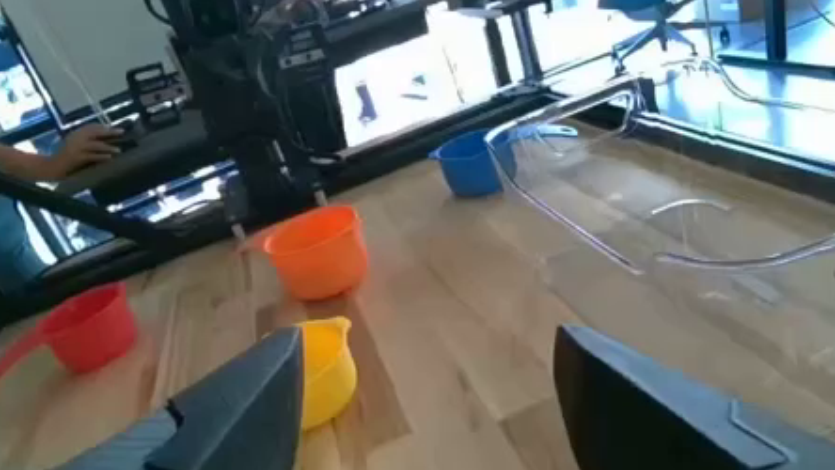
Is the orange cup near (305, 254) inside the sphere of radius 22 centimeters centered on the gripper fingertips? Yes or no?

no

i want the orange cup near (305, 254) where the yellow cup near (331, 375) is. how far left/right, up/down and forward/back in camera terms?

3.1 centimeters right; 7.1 centimeters down; 13.1 centimeters back

